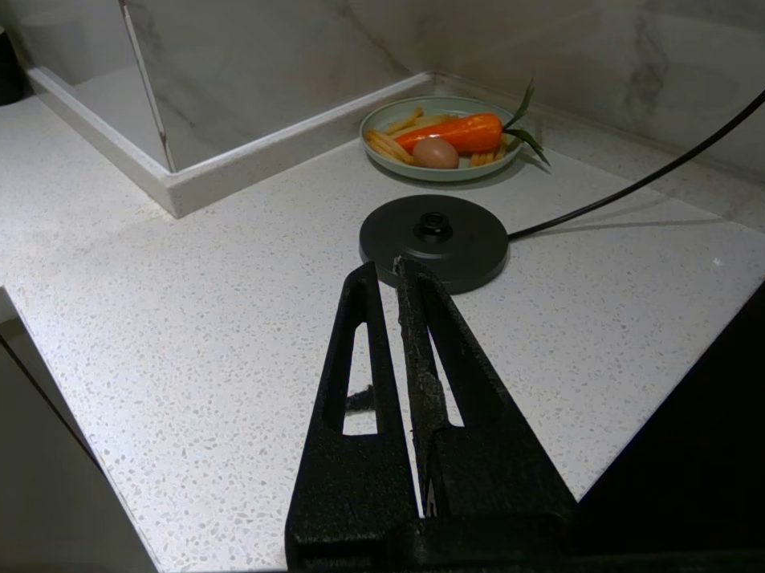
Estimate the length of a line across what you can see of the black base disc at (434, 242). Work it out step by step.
Physical size ~ 13.7 cm
Edge pixels: (360, 232), (507, 252)
Apparent size = sqrt((507 - 360)**2 + (252 - 232)**2) = 148 px
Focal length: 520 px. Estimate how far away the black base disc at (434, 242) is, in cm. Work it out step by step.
Distance = focal length * physical size / apparent size = 520 * 13.7 / 148 = 48.1 cm
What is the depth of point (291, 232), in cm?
52.9
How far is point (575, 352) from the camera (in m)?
0.397
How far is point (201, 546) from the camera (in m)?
0.309
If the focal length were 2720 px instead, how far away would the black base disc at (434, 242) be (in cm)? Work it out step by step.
Distance = focal length * physical size / apparent size = 2720 * 13.7 / 148 = 251.8 cm
